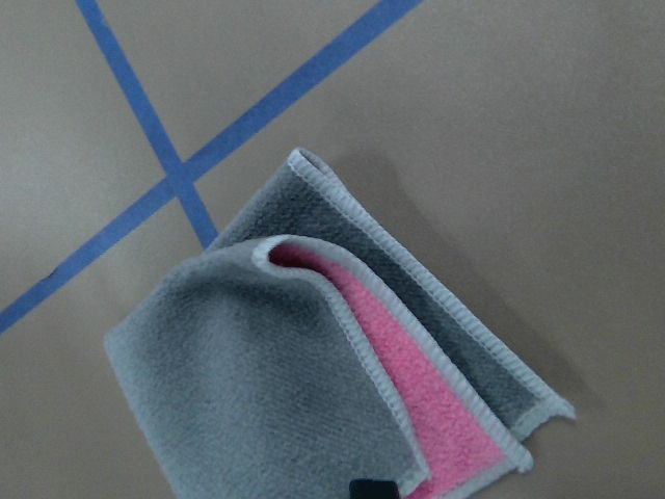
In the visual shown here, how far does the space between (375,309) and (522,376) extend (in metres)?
0.05

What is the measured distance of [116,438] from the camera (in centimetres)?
23.3

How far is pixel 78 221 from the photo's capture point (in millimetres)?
236

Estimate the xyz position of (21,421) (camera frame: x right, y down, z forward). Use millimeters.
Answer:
(-170, 95, 260)

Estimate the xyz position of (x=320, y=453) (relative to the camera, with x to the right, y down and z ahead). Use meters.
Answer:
(-0.004, 0.071, 0.164)

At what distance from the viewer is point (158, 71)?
0.699 feet

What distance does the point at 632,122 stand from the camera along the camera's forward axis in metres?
0.15

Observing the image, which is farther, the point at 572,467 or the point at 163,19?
the point at 163,19

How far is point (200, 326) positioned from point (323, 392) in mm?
51

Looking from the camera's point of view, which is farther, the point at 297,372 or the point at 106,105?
the point at 106,105

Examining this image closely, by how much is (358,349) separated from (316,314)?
0.063 ft

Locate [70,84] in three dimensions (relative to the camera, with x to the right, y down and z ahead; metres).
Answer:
(-0.129, -0.080, 0.234)

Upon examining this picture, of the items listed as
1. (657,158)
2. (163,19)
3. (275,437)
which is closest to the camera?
(657,158)

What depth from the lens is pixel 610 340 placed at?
0.494 feet

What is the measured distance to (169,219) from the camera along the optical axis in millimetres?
214

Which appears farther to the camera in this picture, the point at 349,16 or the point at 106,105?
the point at 106,105

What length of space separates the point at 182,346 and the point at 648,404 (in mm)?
157

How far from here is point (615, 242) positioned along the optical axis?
0.15m

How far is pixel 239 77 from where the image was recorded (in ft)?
0.65

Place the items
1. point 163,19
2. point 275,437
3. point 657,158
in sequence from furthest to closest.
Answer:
point 163,19
point 275,437
point 657,158

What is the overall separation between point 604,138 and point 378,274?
0.08m

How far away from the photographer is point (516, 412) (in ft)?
0.51
